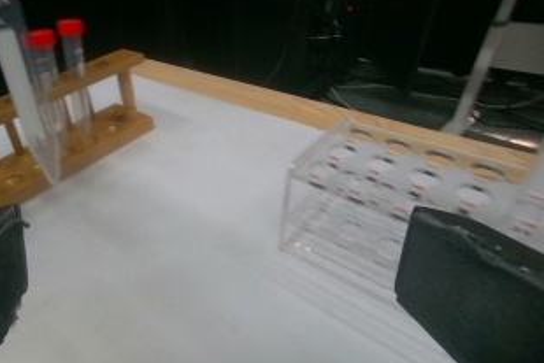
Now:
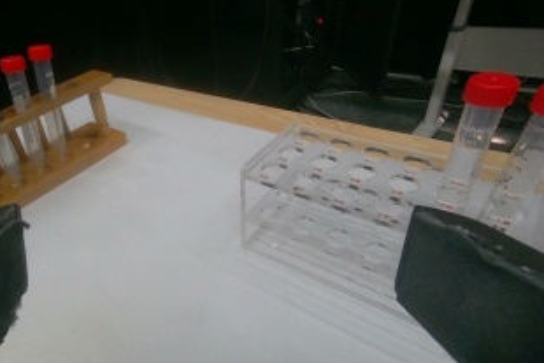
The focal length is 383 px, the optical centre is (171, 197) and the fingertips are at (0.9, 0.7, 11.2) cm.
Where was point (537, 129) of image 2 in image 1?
out of view
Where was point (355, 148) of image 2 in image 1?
[414, 150]
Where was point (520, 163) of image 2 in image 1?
out of view
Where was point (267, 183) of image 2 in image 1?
[315, 183]
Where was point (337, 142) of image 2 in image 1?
[393, 143]
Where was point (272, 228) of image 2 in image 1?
[314, 232]
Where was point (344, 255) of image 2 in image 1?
[393, 266]
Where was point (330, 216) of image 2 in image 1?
[380, 223]
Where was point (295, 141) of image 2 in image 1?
[346, 139]
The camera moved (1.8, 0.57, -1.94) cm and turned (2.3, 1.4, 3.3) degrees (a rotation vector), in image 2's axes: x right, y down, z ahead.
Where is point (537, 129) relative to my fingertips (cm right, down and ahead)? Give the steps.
Match in image 1: out of view, so can't triangulate
Estimated depth ≈ 18.4 cm
Right of the camera = (x - centre x) · depth / focal length = (537 - 171) · 18.4 / 383 = 17.6 cm
Down from the camera = (y - centre y) · depth / focal length = (129 - 197) · 18.4 / 383 = -3.3 cm
Offset = (right, down, depth) - fingertips = (17.6, -3.3, 18.4) - (0.9, 0.7, 11.2) = (16.7, -4.0, 7.2) cm
Between the fingers? no
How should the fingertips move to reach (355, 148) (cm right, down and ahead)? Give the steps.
Match in image 1: (414, 150)
Lens distortion: small
With the camera's turn undone = (414, 150) rotated by (-2.3, -1.4, -3.3) degrees = (397, 153)
Disparity in x = 397 - 355 = 42 px
Pixels from centre = 397 - 171 = 226 px
Depth = (focal length · move right - pixels from centre · move ahead) / disparity = (383 · 1.8 - 226 · (-1.94)) / 42 = (689.4 - (-438.44)) / 42 = 1127.84 / 42 = 26.9 cm
Right of the camera = (x - centre x) · depth / focal length = (355 - 171) · 26.9 / 383 = 12.9 cm
Down from the camera = (y - centre y) · depth / focal length = (148 - 197) · 26.9 / 383 = -3.4 cm
Offset = (right, down, depth) - fingertips = (12.9, -3.4, 26.9) - (0.9, 0.7, 11.2) = (12.0, -4.1, 15.7) cm
Between the fingers? no
